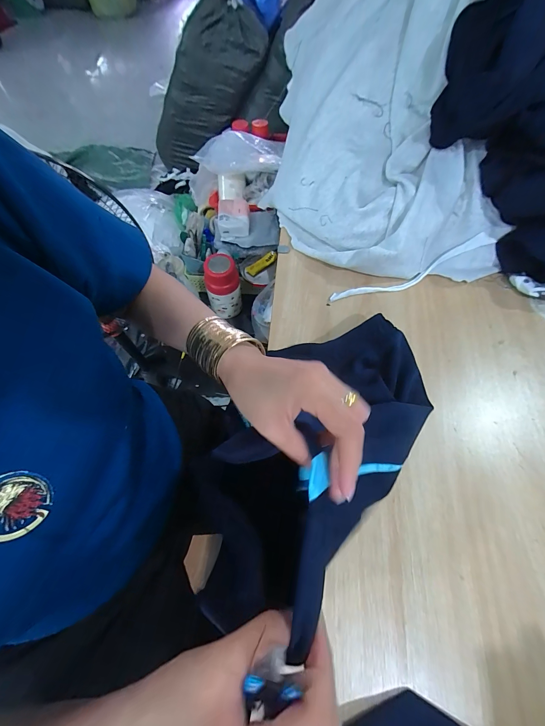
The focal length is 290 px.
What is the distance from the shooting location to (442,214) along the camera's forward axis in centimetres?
52.3

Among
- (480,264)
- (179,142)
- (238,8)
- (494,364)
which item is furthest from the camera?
(179,142)

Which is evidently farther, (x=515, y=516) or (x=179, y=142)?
(x=179, y=142)

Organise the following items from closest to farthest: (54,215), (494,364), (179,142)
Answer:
(54,215) → (494,364) → (179,142)

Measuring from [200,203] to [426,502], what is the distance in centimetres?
107.0

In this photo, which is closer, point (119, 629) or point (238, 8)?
point (119, 629)

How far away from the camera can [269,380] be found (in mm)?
209

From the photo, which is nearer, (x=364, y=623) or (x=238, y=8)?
(x=364, y=623)

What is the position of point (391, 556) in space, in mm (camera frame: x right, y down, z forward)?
(142, 230, 342)

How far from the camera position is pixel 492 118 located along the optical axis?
452mm

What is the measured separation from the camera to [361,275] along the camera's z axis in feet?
1.812

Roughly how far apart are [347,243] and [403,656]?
1.925ft

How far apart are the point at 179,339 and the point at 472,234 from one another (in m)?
0.556

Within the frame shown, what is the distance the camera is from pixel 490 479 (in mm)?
383

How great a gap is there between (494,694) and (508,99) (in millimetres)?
742

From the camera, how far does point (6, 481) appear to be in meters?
0.169

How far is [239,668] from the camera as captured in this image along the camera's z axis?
151 mm

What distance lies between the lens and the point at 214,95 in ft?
5.468

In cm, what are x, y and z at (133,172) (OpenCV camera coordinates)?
(-106.3, -146.3, 220.3)

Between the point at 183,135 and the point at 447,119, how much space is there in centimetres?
197.9

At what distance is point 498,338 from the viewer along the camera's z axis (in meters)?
0.487

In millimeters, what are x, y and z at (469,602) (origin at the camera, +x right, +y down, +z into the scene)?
(221, 269, 322)

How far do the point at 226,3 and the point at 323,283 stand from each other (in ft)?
6.295
